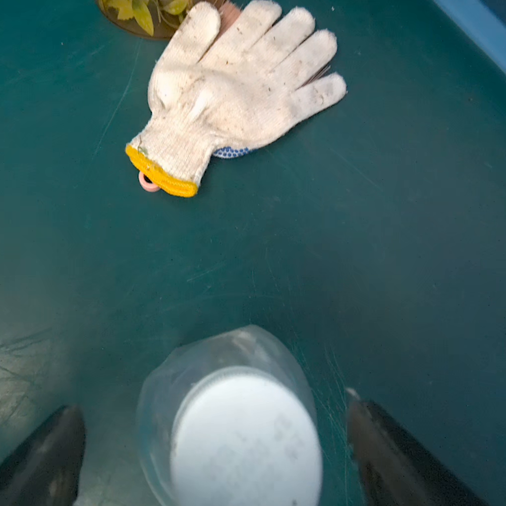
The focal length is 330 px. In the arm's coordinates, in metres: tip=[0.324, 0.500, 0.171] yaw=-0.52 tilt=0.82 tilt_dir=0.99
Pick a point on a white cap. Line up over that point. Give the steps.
White cap: pixel (245, 462)
Going straight down, the gripper lands at: (213, 427)
Offset right in the image ≈ 0.007 m
Offset up in the image ≈ -0.006 m
Image right, in the arm's axes = (cos(yaw), sin(yaw)) = (cos(-0.52), sin(-0.52)) = (0.868, -0.497)
Image up, in the arm's axes = (-sin(yaw), cos(yaw)) = (0.497, 0.868)
Move = offset right × image right + offset up × image up = 0.007 × (0.868, -0.497) + (-0.006) × (0.497, 0.868) = (0.003, -0.009) m
Goal = tip + move = (0.324, 0.500) + (0.003, -0.009) = (0.327, 0.491) m
Distance to move = √(0.003² + (-0.009)²) = 0.009 m
Lined up before the move (within 0.02 m)? 0.009 < 0.02, so yes
